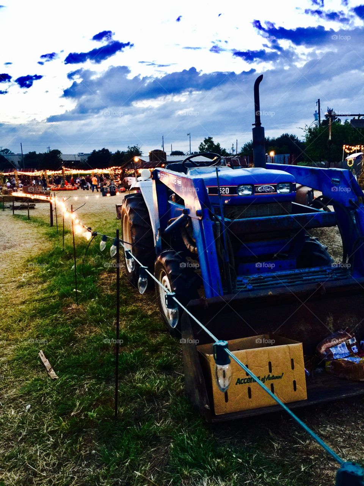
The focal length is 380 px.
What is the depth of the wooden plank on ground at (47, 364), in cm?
345.1
